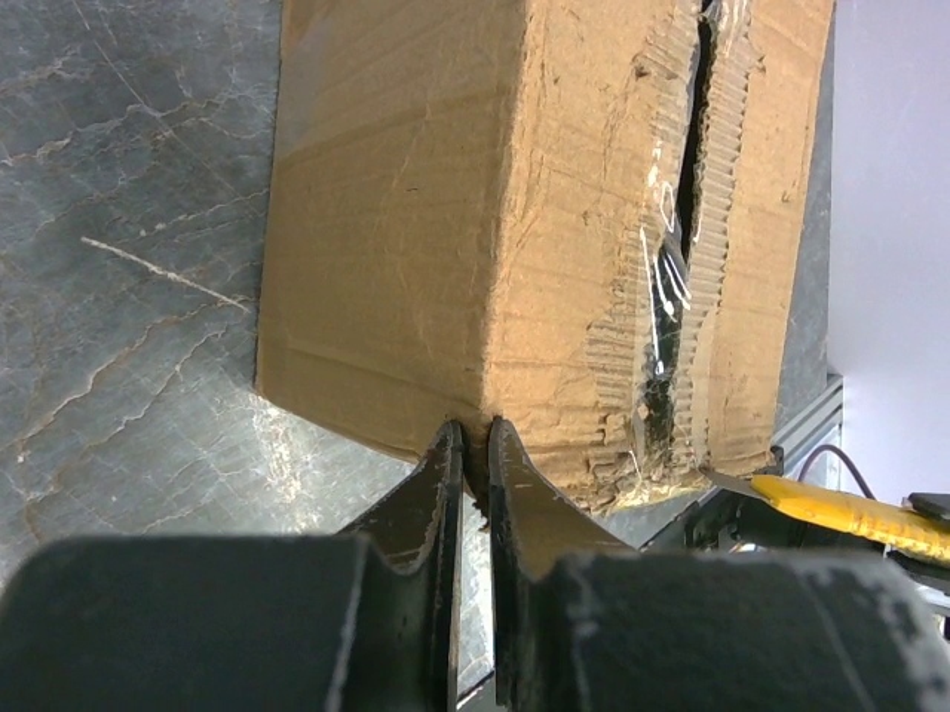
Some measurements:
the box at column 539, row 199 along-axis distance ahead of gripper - 4 centimetres
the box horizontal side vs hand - right
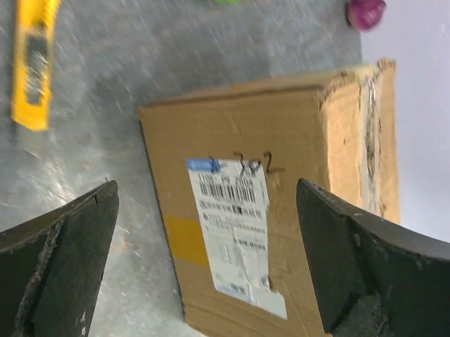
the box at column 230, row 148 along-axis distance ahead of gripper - 7 centimetres
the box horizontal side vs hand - right
